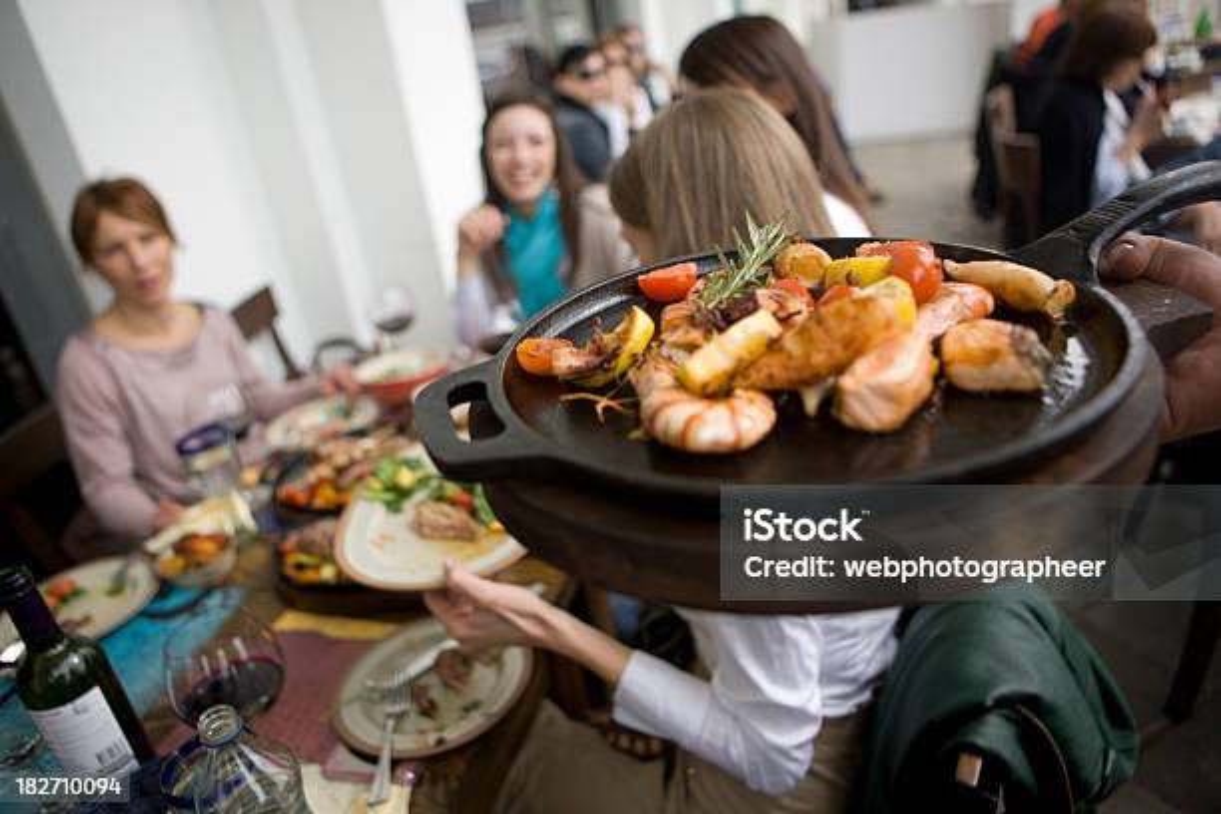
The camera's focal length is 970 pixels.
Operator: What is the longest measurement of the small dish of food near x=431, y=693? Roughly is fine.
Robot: about 8 inches
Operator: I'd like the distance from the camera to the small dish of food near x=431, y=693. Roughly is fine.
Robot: about 37 inches
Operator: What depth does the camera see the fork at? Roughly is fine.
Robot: about 34 inches
